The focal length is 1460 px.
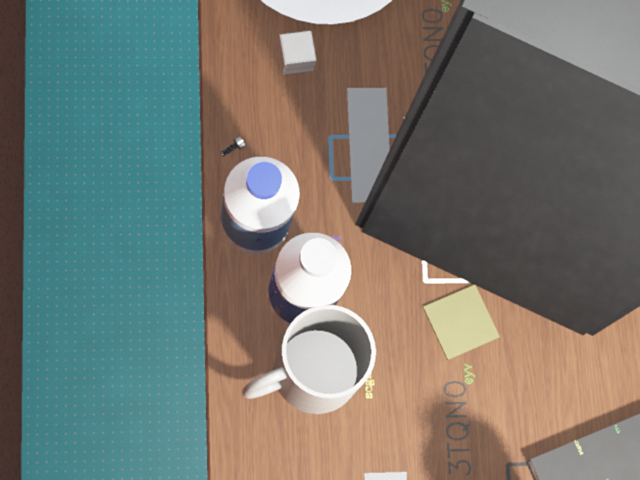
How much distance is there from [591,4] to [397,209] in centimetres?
41.1

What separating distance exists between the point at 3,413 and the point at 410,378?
0.786m

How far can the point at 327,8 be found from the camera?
1406mm

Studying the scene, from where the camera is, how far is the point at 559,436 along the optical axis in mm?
1340

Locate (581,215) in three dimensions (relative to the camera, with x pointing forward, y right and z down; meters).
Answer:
(1.085, 0.194, -0.018)

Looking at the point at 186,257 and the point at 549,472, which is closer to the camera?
the point at 549,472

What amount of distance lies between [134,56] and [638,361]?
1.209 metres

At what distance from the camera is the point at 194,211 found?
2.285 meters

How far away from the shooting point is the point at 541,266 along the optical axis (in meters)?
1.233

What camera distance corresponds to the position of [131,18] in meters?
2.352

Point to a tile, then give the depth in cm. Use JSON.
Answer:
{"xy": [461, 322], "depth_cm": 135.3}

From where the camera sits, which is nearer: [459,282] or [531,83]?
[531,83]

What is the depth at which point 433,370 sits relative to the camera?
1.343 m

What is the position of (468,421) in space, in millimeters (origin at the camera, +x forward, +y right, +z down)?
(1335, 135, 166)

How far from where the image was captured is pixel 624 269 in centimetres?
115.2

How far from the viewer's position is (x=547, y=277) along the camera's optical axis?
4.111 feet

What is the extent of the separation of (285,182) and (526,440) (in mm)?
329

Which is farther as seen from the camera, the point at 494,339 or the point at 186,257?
the point at 186,257
